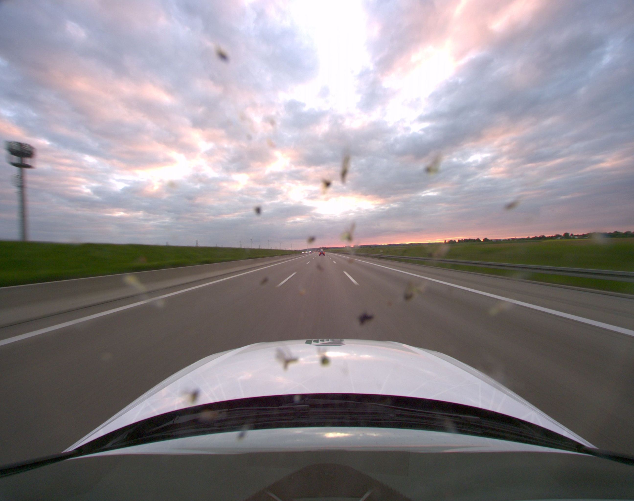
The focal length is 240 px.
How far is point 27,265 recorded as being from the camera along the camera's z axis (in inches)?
932

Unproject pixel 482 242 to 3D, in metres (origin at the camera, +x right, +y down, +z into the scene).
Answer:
(12.85, -0.56, 18.97)

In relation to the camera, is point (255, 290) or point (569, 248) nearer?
point (255, 290)

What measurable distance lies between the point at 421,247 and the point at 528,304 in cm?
2640

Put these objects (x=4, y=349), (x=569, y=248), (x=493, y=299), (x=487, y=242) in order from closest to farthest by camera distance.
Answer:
(x=4, y=349)
(x=493, y=299)
(x=569, y=248)
(x=487, y=242)

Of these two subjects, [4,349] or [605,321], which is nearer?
[4,349]

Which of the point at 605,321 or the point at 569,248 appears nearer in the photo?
the point at 605,321

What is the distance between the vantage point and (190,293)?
877 centimetres

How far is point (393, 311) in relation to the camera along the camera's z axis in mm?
5722

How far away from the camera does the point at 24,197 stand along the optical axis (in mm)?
66081

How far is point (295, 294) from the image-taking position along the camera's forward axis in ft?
27.1

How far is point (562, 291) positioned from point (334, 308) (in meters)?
7.53

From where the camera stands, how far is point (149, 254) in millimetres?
41490

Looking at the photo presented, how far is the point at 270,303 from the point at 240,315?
4.41 feet

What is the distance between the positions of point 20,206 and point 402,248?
3962 inches

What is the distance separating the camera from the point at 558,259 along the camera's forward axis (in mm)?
11503

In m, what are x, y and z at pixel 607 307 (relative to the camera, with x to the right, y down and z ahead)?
(6.87, 1.37, 5.69)

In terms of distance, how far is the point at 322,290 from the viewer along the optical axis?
29.0 feet

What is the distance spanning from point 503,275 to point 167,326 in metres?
14.0

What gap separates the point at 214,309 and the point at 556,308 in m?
8.50

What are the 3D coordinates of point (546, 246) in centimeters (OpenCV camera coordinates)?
(1259, -12, 1328)

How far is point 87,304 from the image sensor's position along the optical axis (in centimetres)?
679

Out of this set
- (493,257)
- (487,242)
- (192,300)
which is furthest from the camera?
(487,242)
